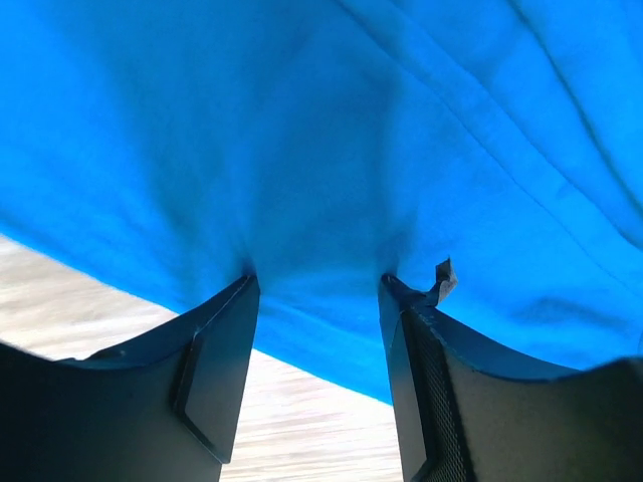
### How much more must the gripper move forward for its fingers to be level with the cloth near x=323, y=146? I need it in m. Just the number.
0.015

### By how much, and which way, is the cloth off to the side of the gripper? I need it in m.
0.003 right

